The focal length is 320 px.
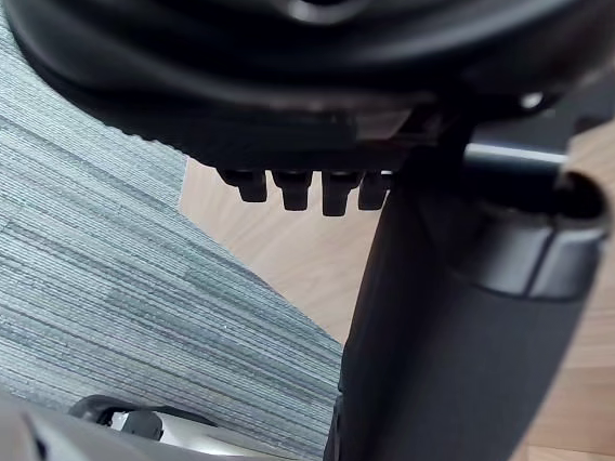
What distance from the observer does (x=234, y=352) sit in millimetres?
497

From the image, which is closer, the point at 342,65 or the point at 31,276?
the point at 342,65

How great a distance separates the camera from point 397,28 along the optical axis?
3.8cm

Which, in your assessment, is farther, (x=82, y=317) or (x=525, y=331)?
(x=82, y=317)

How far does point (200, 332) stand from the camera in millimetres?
486

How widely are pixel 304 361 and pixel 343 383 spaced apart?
50.3 cm

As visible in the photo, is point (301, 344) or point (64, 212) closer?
point (64, 212)

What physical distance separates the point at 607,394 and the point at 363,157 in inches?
14.92

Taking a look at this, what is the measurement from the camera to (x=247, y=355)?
0.50 metres

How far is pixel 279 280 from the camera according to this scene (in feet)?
1.54

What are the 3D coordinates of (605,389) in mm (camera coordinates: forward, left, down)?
(274, -271, 144)

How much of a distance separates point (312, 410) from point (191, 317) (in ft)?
0.82

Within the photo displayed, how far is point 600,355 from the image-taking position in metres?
0.24

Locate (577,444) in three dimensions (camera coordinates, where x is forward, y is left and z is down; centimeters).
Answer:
(40.7, -36.8, 29.1)

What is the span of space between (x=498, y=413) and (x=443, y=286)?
0.93 inches

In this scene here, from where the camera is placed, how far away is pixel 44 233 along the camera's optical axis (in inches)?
17.57

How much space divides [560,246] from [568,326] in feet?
0.04

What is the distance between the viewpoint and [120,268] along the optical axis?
1.543 feet

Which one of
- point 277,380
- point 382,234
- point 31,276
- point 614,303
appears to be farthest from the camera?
point 277,380

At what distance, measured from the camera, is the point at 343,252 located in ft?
1.08

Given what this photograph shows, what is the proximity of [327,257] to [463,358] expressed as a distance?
1.000 ft

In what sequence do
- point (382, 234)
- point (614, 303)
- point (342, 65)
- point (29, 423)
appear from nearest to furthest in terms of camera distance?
point (342, 65) < point (382, 234) < point (29, 423) < point (614, 303)

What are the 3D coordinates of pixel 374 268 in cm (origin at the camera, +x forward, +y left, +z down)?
(6.6, -1.4, 0.8)
